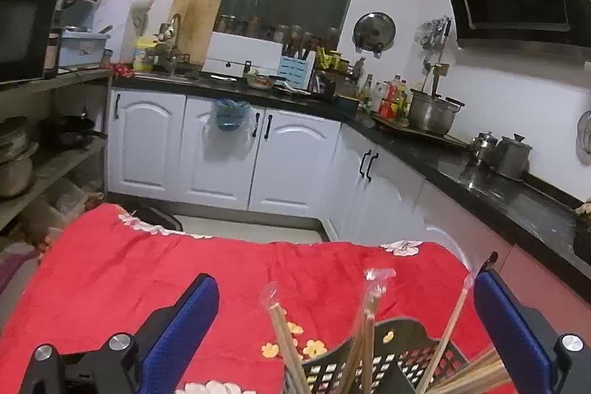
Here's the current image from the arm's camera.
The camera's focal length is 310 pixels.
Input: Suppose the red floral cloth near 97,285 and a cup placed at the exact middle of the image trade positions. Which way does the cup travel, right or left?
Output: left
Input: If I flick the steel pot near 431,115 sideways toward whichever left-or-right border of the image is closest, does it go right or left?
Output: right
